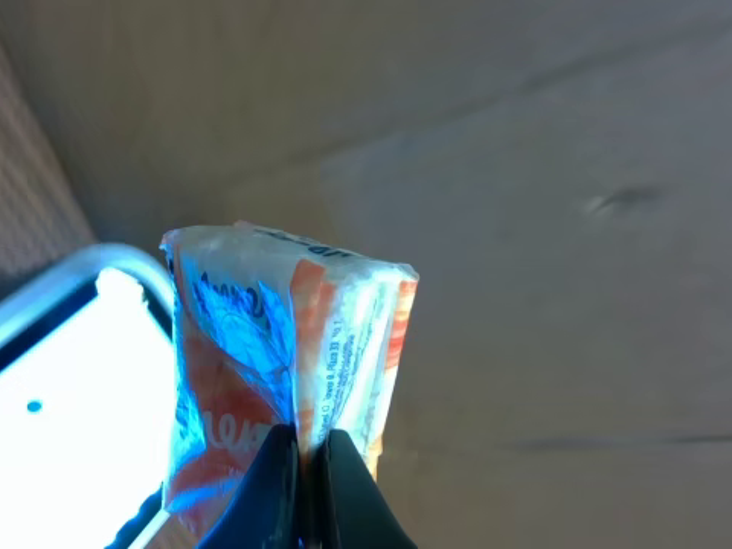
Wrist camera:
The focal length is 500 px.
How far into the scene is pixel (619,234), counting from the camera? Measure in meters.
approx. 0.173 meters
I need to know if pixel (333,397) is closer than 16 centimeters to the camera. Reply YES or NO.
YES
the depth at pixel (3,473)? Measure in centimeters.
approx. 11.5 centimeters
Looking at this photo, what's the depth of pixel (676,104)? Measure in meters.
approx. 0.155 meters
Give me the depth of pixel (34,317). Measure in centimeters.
approx. 12.2 centimeters
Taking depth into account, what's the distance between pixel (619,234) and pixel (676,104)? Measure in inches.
approx. 1.6 inches
